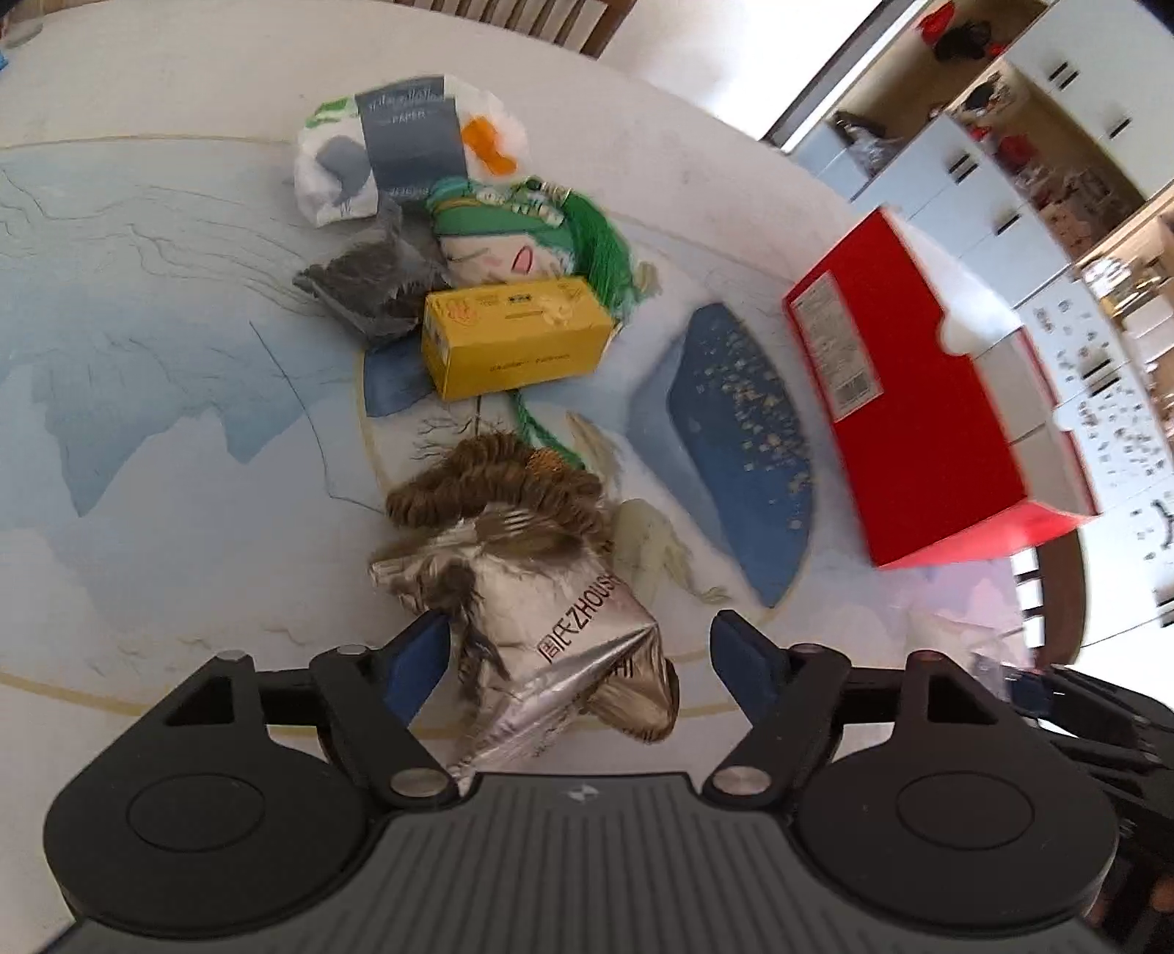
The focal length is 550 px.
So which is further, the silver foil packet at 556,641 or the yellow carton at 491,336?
yellow carton
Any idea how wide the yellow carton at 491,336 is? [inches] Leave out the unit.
1.7
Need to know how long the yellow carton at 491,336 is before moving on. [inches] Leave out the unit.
3.1
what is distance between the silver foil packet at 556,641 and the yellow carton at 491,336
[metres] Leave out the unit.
0.116
